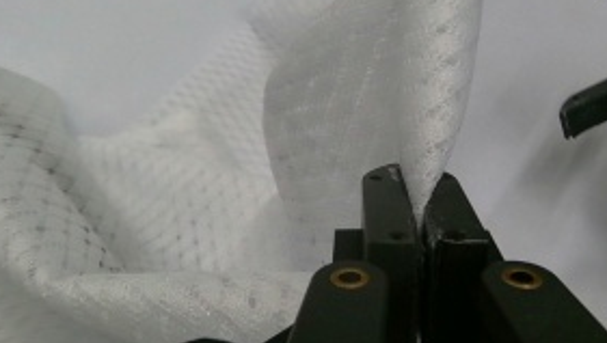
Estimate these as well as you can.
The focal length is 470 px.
What is the distance between the camera and the spot at pixel (154, 108) (cm)? Reply in plain English.
Answer: Maybe 22.7 cm.
What is the distance between the camera and the spot at pixel (124, 184) (cm)? Reply in plain English.
Answer: Maybe 20.4 cm.
What is the distance between the camera and the spot at pixel (489, 126) (cm)? Reply in plain English.
Answer: Maybe 26.5 cm.
